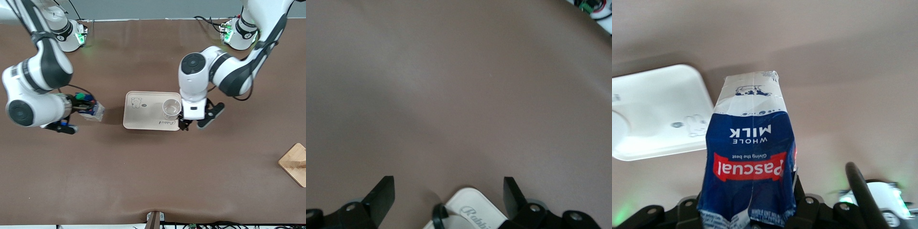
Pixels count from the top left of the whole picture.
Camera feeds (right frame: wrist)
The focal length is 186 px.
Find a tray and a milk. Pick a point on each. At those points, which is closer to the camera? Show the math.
Tray: pixel (660, 109), depth ≈ 40.9 cm
Milk: pixel (751, 152), depth ≈ 13.3 cm
Depths: 13.3 < 40.9
Closer to the camera: milk
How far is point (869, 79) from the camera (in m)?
0.385
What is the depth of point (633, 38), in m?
0.327
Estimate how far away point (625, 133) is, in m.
0.420
